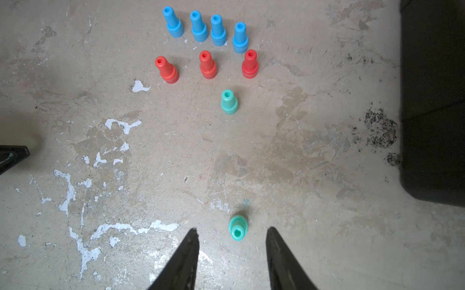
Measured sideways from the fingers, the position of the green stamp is 0.6 cm right.
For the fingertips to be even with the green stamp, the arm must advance 7.1 cm.
